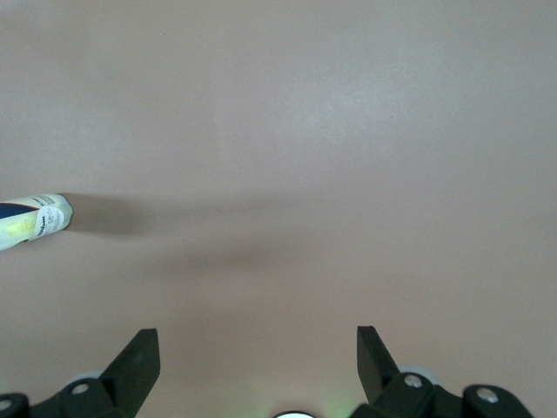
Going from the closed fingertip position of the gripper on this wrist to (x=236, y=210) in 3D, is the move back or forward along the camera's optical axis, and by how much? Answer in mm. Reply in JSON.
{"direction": "forward", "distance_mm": 462}

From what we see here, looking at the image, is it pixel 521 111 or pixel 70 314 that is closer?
pixel 521 111

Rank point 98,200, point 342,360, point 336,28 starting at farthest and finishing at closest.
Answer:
point 342,360 > point 98,200 > point 336,28

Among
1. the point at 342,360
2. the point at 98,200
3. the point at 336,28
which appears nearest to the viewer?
the point at 336,28

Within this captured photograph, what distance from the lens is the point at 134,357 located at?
125 mm

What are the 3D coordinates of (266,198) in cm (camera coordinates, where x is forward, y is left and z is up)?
(61.9, 2.5, 2.2)

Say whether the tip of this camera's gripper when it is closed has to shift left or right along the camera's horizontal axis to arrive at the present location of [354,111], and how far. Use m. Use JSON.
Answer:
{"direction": "right", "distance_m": 0.139}

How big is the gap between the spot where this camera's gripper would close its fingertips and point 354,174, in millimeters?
479

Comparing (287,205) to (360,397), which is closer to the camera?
(287,205)

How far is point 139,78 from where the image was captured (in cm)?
58.9

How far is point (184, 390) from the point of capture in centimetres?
70.6

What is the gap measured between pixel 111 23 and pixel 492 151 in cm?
69.5

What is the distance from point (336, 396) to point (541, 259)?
1.568ft

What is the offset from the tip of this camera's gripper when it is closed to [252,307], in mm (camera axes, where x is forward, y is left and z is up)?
(499, 44, -132)

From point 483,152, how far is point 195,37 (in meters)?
0.538

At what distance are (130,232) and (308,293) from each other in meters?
0.362

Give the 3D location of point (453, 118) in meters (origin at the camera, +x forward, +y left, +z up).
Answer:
(0.578, -0.299, 0.158)

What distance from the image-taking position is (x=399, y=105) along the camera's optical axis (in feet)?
1.897

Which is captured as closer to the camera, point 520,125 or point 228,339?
point 520,125

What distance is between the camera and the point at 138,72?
587 mm

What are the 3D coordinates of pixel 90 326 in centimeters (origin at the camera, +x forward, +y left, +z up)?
(68.6, 39.0, -23.8)

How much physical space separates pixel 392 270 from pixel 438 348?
19.2 cm

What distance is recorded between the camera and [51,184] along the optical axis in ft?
2.072

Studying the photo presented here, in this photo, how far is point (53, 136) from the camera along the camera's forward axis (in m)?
0.614

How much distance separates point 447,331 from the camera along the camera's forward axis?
0.654 meters

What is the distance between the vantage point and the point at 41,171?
2.059 ft

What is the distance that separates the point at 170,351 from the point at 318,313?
1.039 ft
